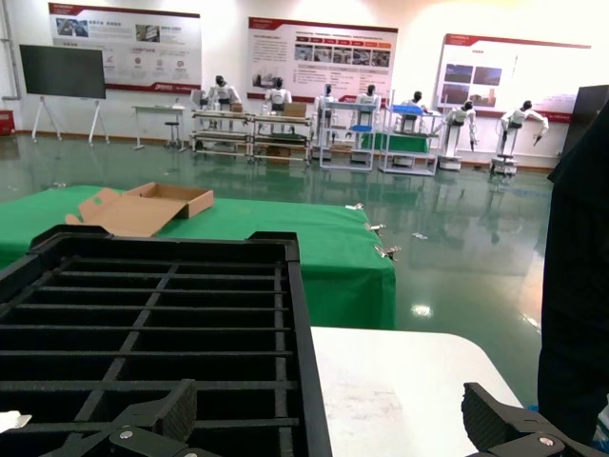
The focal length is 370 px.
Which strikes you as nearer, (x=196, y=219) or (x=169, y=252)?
(x=169, y=252)

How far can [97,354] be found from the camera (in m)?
0.319

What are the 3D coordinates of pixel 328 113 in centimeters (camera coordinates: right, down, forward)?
(40.5, -213.9, 680.7)

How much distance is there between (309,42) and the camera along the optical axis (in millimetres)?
7579

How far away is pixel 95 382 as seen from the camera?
0.291 meters

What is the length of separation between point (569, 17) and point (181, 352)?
9.713 meters

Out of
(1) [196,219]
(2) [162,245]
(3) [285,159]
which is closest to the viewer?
(2) [162,245]

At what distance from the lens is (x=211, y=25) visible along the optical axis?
7476 millimetres

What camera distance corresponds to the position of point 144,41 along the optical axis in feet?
24.201

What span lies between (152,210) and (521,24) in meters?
8.781

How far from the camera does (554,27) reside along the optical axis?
23.945 feet

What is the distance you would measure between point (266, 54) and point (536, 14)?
539.7 cm

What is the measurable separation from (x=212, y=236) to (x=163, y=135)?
7.333 m

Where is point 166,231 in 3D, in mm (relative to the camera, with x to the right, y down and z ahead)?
(-402, 2, 1064)

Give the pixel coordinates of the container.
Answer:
(191, 315)

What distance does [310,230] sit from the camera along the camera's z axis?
116.8 centimetres

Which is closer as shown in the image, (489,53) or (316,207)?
(316,207)

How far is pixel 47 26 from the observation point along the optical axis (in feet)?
24.030
